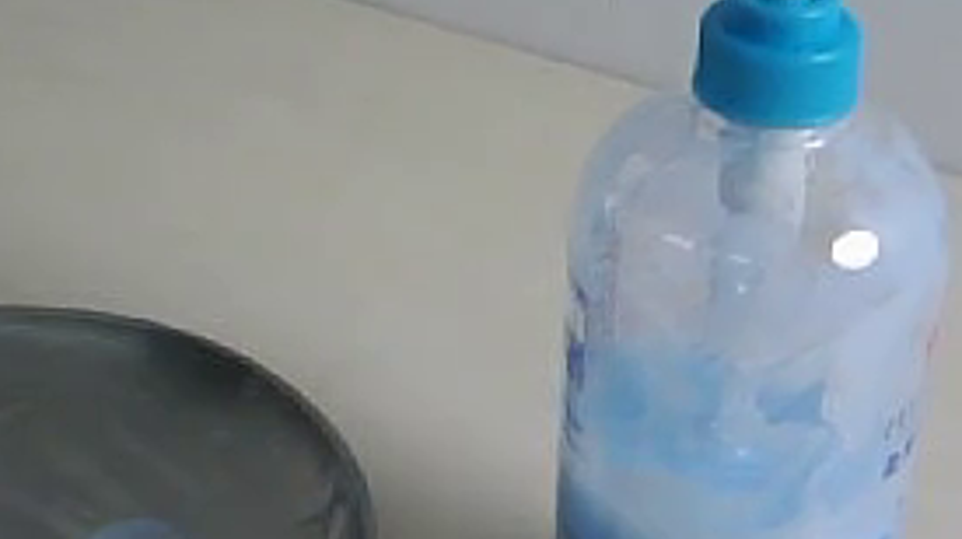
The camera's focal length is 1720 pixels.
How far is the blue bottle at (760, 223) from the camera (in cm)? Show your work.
True size ~ 8.3 cm
Endpoints: (574, 212), (947, 234)
Size in the image = sqrt((947 - 574)**2 + (234 - 212)**2) = 374 px
Distance = focal length * true size / size in the image = 1720 * 8.3 / 374 = 38.2 cm
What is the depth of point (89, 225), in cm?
67.1
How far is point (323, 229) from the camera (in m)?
0.680
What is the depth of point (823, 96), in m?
0.358
